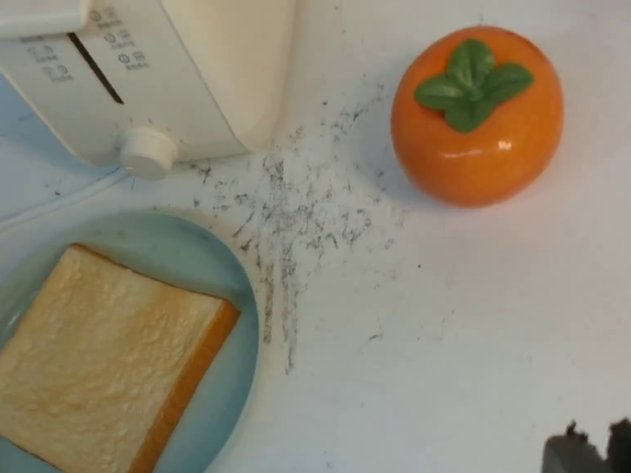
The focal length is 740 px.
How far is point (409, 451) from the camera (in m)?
0.349
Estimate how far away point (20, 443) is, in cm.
40.0
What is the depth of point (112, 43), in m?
0.360
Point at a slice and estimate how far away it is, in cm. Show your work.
Pixel: (87, 385)
Edge pixels: (45, 461), (153, 280)
Span in pixels = √((153 - 45)² + (461 - 280)²) = 211 px
True span ≈ 11.1 cm
Distance = focal length · true span / span in pixels = 740 · 11.1 / 211 = 38.9 cm
